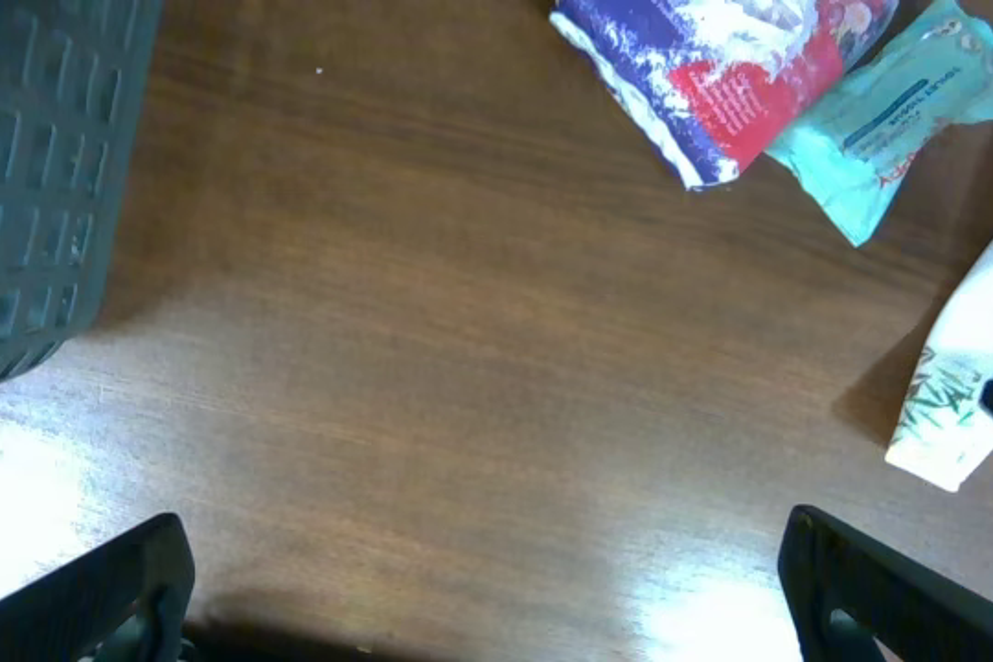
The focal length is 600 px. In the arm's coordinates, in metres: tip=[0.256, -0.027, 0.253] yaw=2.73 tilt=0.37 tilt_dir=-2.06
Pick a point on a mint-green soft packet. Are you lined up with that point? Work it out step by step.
Mint-green soft packet: pixel (944, 79)
Going straight down, the gripper lands at: (475, 351)
Error right in the image ≈ 0.239 m
Error up in the image ≈ 0.149 m
Image right, in the arm's axes = (cos(yaw), sin(yaw)) = (cos(2.73), sin(2.73)) = (-0.916, 0.400)
Image up, in the arm's axes = (-sin(yaw), cos(yaw)) = (-0.400, -0.916)
Move = error right × image right + error up × image up = 0.239 × (-0.916, 0.400) + 0.149 × (-0.400, -0.916) = (-0.279, -0.041) m
Goal = tip + move = (0.256, -0.027) + (-0.279, -0.041) = (-0.023, -0.068) m
Length of the move = √((-0.279)² + (-0.041)²) = 0.282 m
Lined up (within 0.02 m)? 0.282 ≥ 0.02, so no
